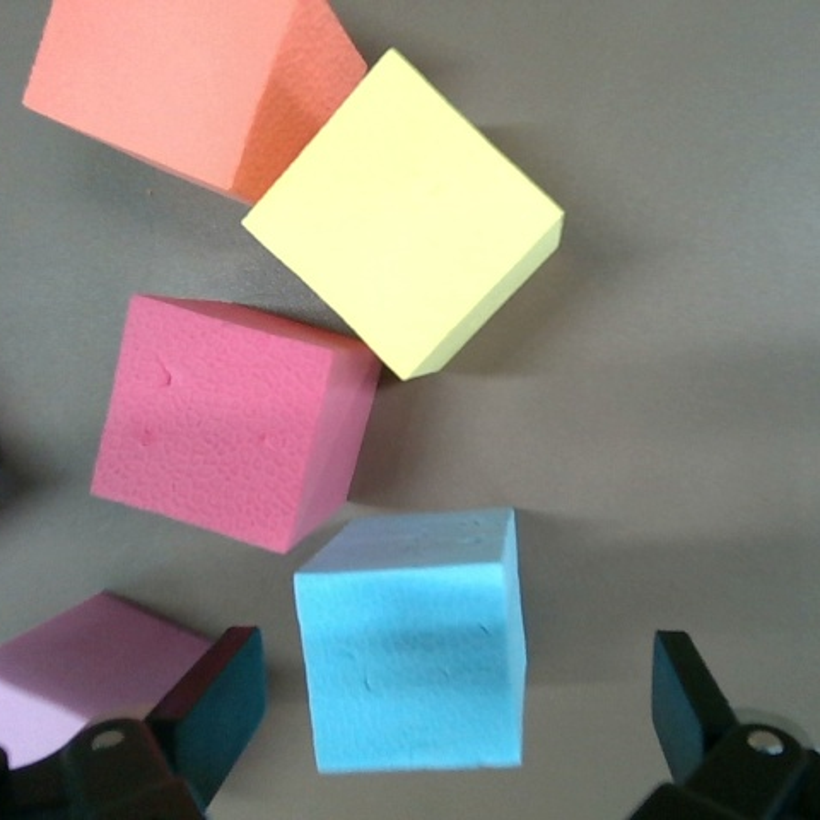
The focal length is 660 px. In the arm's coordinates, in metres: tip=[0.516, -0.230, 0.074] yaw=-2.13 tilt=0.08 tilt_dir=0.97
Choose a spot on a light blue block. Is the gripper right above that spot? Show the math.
Light blue block: at (412, 641)
Where the gripper would land: (466, 639)
Gap right in the picture ≈ -0.015 m
Gap up in the picture ≈ 0.000 m
Picture right, in the arm's axes = (cos(yaw), sin(yaw)) = (cos(-2.13), sin(-2.13)) = (-0.531, -0.848)
Picture up, in the arm's axes = (-sin(yaw), cos(yaw)) = (0.848, -0.531)
Move = gap right × picture right + gap up × picture up = -0.015 × (-0.531, -0.848) + 0.000 × (0.848, -0.531) = (0.008, 0.013) m
Target = tip + move = (0.516, -0.230) + (0.008, 0.013) = (0.524, -0.217) m
Length of the move = √(0.008² + 0.013²) = 0.015 m
Lined up (within 0.02 m)? 0.015 < 0.02, so yes
